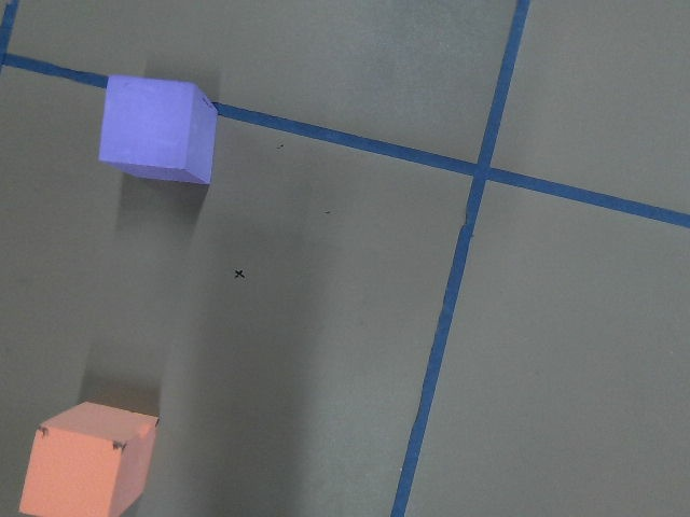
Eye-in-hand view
### Out of pixel (140,162) and pixel (530,129), which is closer in?
Pixel (140,162)

